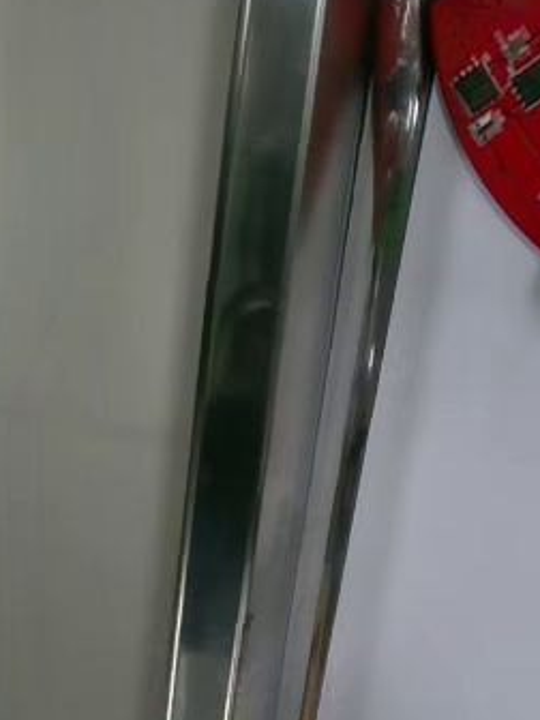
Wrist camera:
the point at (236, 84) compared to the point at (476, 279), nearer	The point at (236, 84).
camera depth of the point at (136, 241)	15 centimetres.
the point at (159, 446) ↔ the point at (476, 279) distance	6 centimetres.
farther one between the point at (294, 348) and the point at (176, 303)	The point at (176, 303).
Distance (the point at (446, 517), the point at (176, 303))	6 centimetres.
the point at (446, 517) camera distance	15 centimetres.
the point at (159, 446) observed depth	16 centimetres.
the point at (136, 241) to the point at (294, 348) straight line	4 centimetres.
